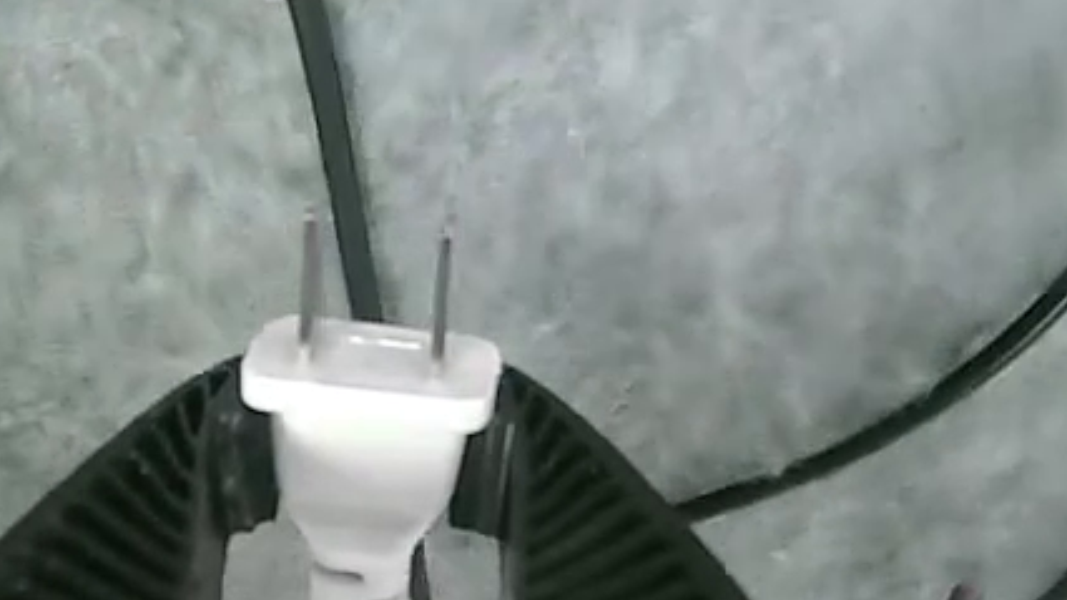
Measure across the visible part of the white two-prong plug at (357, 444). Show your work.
Physical size ≈ 2.4 cm
Endpoints: (244, 401), (452, 481)
Size in pixels = √((452 − 244)² + (481 − 401)²) = 223 px
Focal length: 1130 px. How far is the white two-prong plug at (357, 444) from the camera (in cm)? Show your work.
Depth = focal length × physical size / size in pixels = 1130 × 2.4 / 223 = 12.2 cm
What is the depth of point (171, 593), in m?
0.094
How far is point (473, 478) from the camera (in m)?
0.119
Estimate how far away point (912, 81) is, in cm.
18.1
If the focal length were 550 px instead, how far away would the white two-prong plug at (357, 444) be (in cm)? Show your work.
Depth = focal length × physical size / size in pixels = 550 × 2.4 / 223 = 5.9 cm
